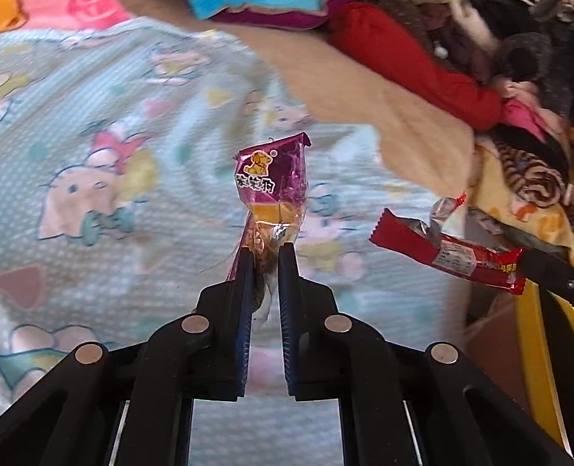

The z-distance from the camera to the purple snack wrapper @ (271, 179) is 13.4 cm.
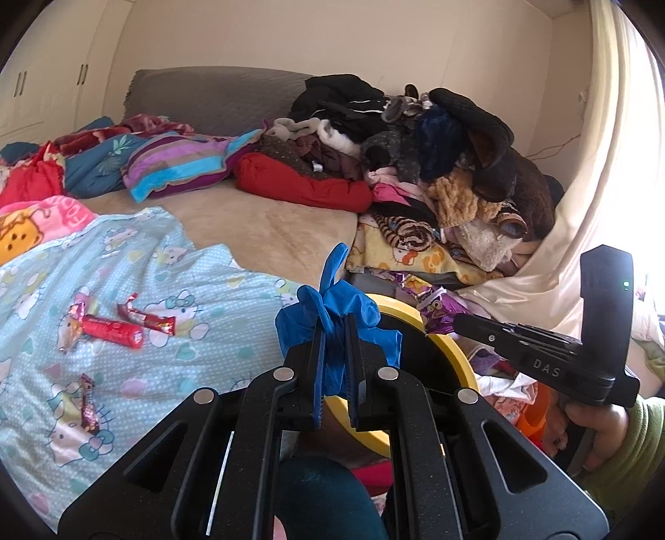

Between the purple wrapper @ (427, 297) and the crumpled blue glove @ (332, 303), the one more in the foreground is the crumpled blue glove.
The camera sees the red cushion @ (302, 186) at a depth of 86.3 cm.
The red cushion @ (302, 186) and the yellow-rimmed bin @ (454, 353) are 71.2 cm apart.
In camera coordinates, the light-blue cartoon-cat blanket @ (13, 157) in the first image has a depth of 18.0 cm.
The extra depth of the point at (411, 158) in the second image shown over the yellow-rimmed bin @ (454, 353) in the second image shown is 46.6 cm.
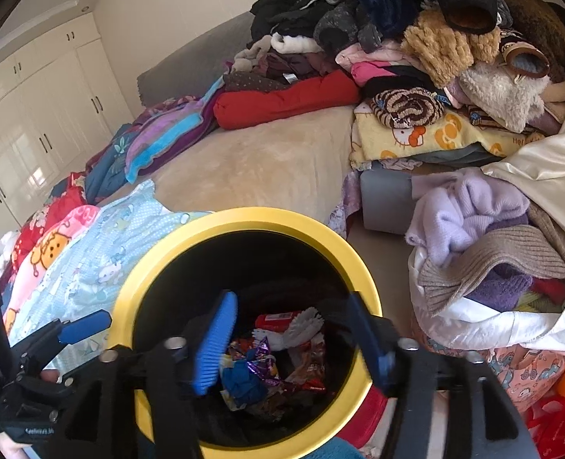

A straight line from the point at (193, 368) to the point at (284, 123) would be 72.4 cm long.
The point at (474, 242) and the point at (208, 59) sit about 182.0 cm from each other.
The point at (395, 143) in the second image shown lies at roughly 86.6 cm from the camera.
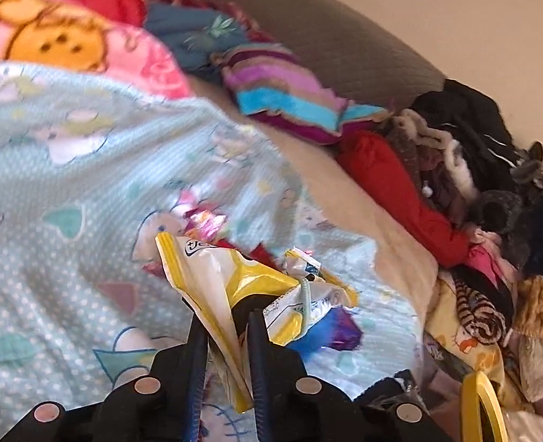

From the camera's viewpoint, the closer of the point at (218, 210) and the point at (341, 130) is the point at (218, 210).
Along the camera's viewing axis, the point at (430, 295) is 68.1 cm out.
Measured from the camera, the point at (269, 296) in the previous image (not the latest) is 37.8 cm away.
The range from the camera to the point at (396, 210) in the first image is 32.6 cm.
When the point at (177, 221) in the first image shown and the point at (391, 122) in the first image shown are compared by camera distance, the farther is the point at (391, 122) in the first image shown.
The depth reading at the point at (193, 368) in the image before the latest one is 6.7 cm.
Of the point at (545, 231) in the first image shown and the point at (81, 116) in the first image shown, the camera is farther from the point at (545, 231) in the first image shown.
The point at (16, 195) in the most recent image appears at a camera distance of 18.2 cm.
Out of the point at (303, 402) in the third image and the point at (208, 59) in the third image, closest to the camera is the point at (303, 402) in the third image.
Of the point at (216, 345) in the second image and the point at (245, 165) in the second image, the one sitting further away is the point at (245, 165) in the second image.
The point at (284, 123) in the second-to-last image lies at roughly 68.7 cm from the camera.
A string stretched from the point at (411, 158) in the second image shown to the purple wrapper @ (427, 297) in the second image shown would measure 78.9 cm.
